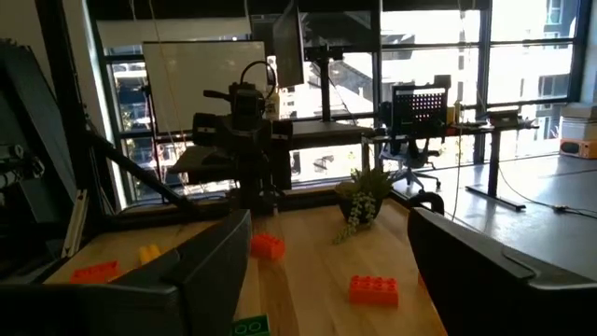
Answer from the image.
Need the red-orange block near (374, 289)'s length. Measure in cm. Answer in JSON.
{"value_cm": 6.2}
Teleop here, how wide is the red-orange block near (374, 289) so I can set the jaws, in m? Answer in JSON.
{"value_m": 0.034}
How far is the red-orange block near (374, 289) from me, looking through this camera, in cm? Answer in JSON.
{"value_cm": 40.1}
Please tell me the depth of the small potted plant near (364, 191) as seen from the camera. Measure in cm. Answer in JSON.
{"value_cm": 64.1}
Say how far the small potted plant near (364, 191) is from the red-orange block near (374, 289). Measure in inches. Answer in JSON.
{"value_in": 10.5}
